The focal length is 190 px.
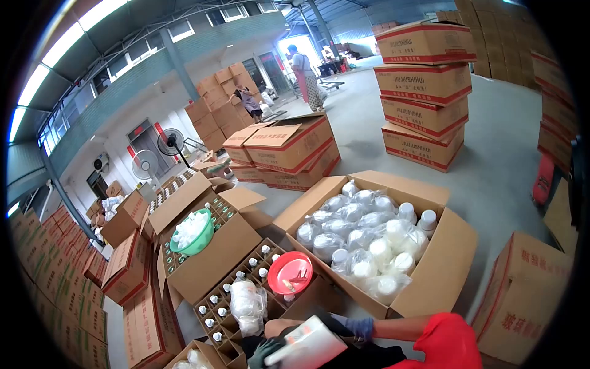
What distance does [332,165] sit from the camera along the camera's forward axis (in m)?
1.808

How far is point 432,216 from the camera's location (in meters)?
0.717

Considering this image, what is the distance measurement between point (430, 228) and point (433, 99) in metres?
0.849

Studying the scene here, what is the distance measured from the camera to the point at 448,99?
0.830m

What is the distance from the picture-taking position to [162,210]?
1384 mm

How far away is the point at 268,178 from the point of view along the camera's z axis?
2014mm

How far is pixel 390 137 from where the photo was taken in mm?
1551

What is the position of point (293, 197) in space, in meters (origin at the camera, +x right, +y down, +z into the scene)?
(-0.023, 0.124, 1.683)

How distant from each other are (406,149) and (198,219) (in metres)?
1.719

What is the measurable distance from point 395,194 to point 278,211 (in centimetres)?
95.2

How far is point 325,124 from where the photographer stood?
1601mm

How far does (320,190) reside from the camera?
48.85 inches

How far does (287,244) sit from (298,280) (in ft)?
1.827

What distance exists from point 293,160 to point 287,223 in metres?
0.542

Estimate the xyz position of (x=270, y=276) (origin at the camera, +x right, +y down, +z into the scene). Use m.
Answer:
(-0.127, 0.467, 0.857)

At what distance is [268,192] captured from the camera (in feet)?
6.211

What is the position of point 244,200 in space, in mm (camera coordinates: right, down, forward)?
(-364, 123, 1309)

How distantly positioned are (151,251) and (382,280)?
2.107 m
